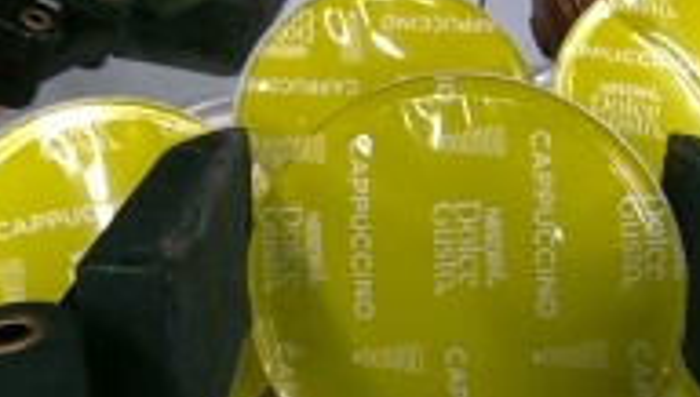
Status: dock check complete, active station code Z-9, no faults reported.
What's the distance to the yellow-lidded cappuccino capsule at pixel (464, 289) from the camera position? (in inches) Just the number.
3.2
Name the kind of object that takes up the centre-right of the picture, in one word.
Capsule
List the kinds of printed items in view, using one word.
Capsules
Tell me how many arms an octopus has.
Eight arms
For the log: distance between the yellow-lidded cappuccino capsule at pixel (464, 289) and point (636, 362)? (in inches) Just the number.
0.8
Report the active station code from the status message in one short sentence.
The active station code is Z-9.
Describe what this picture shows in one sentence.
Several coffee capsules with shiny yellow-green printed lids sit close together, with dark gripper-like parts at the left and right edges.
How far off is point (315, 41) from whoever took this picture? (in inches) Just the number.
5.3
